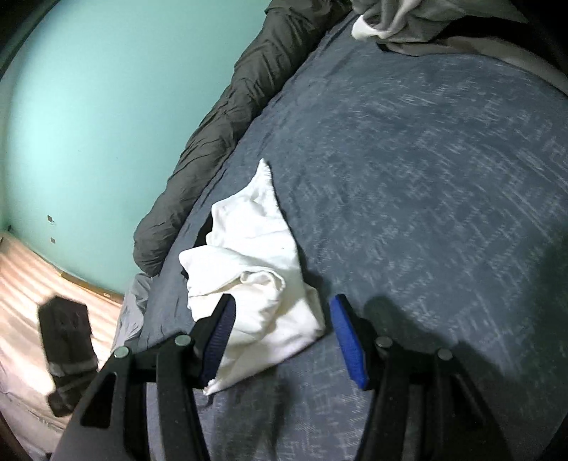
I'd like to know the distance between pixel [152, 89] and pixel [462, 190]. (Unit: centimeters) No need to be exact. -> 134 centimetres
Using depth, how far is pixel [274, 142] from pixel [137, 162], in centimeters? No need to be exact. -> 112 centimetres
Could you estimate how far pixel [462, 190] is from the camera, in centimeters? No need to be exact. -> 10 centimetres
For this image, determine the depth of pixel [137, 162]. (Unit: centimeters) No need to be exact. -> 108 centimetres
